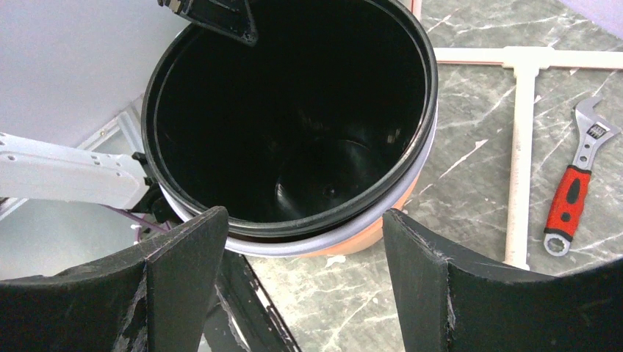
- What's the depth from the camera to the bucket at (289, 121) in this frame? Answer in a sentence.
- The camera is 16.7 in from the bucket.
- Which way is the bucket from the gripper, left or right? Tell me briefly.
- The bucket? left.
